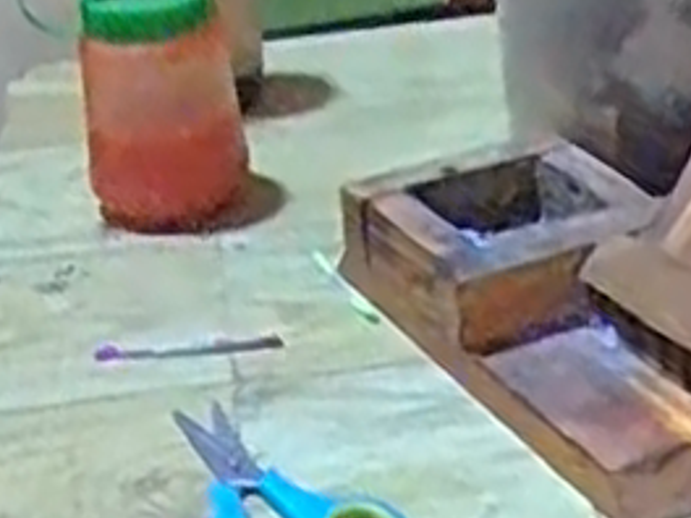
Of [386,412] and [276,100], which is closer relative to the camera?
[386,412]

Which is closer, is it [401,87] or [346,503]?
[346,503]

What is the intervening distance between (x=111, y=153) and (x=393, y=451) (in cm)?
22.9

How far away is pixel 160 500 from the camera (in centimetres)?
55.2

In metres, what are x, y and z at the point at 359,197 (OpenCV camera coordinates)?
(0.006, -0.024, 0.639)

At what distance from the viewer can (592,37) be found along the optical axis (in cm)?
66.6

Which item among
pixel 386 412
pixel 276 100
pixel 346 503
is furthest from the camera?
pixel 276 100

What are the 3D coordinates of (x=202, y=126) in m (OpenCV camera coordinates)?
(-0.066, -0.061, 0.737)

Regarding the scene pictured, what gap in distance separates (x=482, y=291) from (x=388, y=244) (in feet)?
0.194

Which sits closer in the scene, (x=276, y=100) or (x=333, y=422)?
(x=333, y=422)

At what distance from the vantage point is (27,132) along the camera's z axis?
0.869m

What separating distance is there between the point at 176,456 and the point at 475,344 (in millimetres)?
118

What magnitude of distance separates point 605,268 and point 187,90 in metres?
0.233

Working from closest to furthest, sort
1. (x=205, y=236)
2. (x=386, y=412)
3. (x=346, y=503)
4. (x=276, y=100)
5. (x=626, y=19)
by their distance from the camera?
(x=346, y=503)
(x=386, y=412)
(x=626, y=19)
(x=205, y=236)
(x=276, y=100)

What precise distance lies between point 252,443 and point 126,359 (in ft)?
0.275

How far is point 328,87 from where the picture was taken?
88.2 centimetres

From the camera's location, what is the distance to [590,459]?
53.1 cm

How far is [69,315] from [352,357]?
131mm

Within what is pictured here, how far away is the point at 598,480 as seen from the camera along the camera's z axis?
1.731 ft

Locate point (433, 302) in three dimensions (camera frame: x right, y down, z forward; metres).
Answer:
(0.033, 0.016, 0.603)

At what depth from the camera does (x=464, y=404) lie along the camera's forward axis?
0.585 meters

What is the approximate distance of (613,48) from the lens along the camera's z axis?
26.12 inches

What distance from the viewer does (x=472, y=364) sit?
0.600 m
